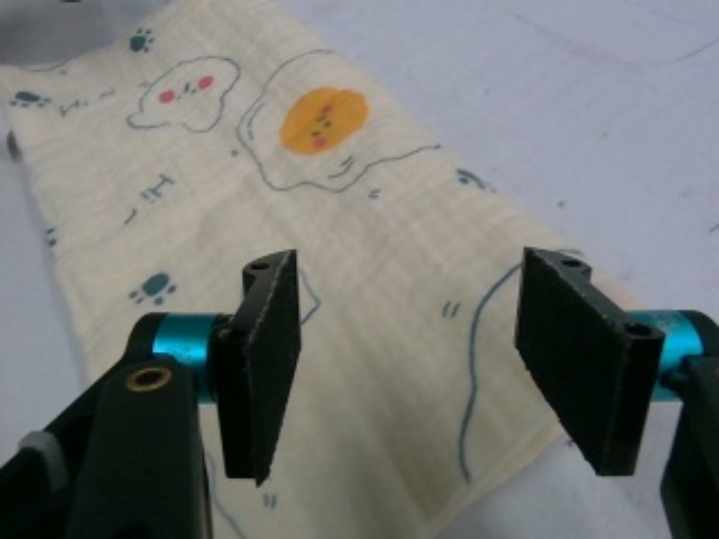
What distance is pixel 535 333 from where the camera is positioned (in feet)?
0.307

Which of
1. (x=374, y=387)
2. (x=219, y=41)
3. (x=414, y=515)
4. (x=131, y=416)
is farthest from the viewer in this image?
(x=219, y=41)

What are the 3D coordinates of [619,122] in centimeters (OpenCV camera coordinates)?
(9.4, -5.3, 17.6)

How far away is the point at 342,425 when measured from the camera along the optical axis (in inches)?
5.37

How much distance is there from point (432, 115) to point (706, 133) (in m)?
0.096

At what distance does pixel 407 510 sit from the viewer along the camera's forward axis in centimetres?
11.8

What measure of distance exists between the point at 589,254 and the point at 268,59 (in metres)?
0.155

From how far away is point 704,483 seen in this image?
0.062m

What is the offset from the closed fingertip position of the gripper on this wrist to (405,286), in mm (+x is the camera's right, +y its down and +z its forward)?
(5, -1, 32)

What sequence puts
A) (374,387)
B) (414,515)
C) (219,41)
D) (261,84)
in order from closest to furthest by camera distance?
(414,515)
(374,387)
(261,84)
(219,41)

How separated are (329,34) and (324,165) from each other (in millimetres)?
105

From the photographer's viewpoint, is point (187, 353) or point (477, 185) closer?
point (187, 353)

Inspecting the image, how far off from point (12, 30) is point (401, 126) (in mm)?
309

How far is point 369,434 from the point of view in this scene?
13.3cm

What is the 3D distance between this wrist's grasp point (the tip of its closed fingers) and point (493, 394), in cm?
3.5

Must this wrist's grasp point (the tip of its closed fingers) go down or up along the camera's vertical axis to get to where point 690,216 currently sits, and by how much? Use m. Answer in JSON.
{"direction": "up", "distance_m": 0.023}

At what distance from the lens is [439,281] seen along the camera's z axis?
5.51 inches

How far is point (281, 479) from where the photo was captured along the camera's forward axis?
5.20 inches

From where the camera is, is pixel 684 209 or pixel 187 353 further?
pixel 684 209

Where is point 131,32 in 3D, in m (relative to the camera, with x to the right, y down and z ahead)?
(-0.132, -0.137, 0.280)

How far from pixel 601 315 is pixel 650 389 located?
0.012 meters

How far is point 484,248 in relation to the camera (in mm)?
141

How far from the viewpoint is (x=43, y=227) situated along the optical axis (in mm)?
208

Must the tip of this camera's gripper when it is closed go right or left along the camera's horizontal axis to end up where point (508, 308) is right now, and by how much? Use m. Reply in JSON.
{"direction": "right", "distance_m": 0.030}

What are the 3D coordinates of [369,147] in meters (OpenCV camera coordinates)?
(0.004, -0.042, 0.169)

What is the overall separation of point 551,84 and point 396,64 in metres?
0.068

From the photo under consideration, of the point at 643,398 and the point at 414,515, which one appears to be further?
the point at 414,515
